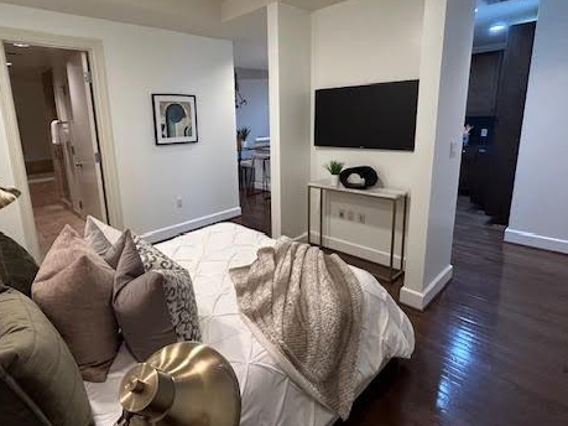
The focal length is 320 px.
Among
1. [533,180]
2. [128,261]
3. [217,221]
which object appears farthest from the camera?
[217,221]

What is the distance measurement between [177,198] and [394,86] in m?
2.64

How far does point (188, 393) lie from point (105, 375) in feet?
3.02

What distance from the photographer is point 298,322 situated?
57.2 inches

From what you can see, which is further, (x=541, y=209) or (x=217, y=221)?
(x=217, y=221)

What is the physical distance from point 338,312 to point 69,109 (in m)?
4.10

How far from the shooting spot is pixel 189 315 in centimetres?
124

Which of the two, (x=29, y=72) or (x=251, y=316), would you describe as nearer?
(x=251, y=316)

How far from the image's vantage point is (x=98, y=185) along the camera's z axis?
3.23 metres

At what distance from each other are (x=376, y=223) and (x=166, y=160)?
241cm

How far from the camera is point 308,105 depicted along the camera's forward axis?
10.9 feet

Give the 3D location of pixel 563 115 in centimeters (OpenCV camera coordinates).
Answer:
(260, -95, 336)

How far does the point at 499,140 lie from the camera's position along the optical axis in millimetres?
4119

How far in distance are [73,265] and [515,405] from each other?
218 cm

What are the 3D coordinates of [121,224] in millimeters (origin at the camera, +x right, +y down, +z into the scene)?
(-1786, 123, 3312)

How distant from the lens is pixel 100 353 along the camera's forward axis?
1137mm

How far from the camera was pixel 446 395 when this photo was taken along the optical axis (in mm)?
1892

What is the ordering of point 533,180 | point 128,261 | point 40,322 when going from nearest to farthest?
point 40,322 < point 128,261 < point 533,180

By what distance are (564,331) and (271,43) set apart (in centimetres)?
306

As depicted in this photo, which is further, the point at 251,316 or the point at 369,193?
the point at 369,193

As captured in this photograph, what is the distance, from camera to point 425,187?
240 cm

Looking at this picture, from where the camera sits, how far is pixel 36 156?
703 centimetres

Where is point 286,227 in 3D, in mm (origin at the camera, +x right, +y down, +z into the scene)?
(-6, 132, 3393)
